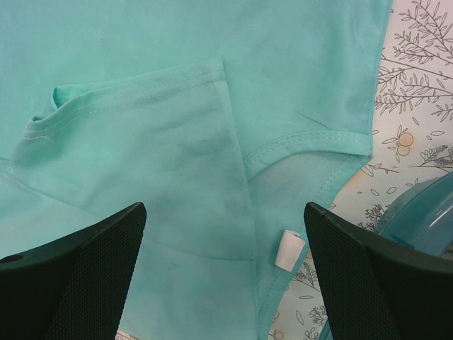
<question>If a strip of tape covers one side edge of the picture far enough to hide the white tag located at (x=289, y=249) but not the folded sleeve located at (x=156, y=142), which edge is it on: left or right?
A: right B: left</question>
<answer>A</answer>
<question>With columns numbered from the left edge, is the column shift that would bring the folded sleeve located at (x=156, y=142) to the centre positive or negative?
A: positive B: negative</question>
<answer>A</answer>
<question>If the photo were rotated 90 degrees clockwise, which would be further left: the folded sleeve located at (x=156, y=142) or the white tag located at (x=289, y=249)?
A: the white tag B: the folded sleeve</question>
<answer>A</answer>
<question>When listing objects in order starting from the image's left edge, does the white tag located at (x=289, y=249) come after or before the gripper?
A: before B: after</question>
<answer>B</answer>
